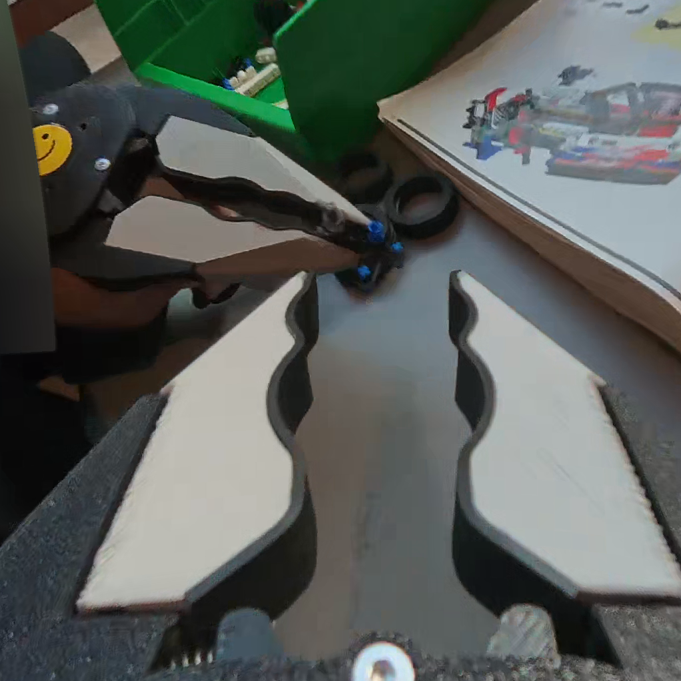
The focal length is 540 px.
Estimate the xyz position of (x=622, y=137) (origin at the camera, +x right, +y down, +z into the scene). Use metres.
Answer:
(0.145, -0.103, 0.259)

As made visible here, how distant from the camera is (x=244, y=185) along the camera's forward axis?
221mm

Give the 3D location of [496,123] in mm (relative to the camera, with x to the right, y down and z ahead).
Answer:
(91, -125, 300)

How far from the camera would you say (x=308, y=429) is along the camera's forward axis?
280mm

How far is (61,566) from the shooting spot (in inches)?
2.71

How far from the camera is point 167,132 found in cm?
23.3

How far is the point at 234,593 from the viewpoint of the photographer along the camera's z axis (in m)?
0.07

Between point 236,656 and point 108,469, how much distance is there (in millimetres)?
36

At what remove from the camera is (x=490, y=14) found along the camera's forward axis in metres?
0.38

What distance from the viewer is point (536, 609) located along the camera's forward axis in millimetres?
59

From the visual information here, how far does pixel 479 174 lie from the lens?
282 millimetres

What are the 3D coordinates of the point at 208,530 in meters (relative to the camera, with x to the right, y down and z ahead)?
(-0.017, 0.025, 0.072)

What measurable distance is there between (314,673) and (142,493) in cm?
3.7

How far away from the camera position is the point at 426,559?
22.8 cm
